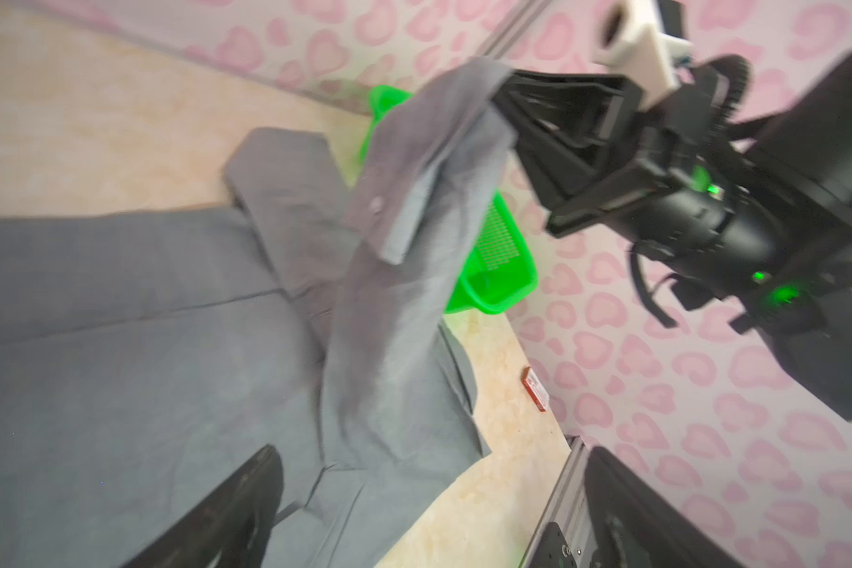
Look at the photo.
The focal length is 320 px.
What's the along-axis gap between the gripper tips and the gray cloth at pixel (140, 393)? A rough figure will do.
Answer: About 12 centimeters.
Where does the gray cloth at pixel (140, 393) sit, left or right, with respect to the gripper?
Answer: Left.
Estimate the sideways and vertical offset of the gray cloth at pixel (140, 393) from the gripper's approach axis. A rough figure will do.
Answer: Left: 21 centimeters, down: 9 centimeters.
